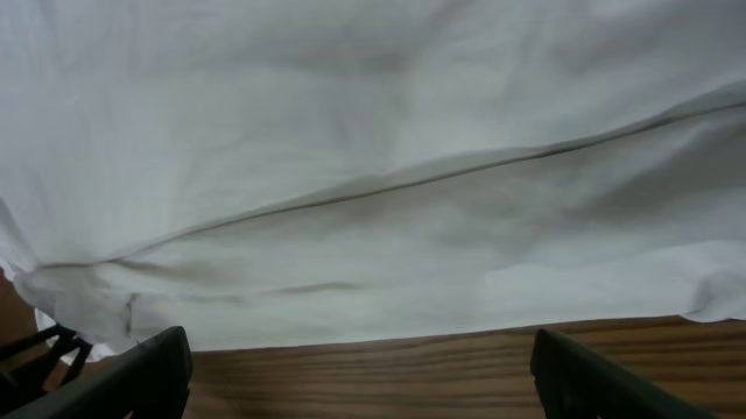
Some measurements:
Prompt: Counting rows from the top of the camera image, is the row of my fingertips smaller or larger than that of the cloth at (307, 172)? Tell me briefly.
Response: The row number is larger for the fingertips.

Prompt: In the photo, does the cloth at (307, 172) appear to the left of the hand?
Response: yes

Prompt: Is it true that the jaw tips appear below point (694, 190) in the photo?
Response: Yes.

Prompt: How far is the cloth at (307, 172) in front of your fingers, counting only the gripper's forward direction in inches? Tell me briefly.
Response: 4 in from the fingertips.

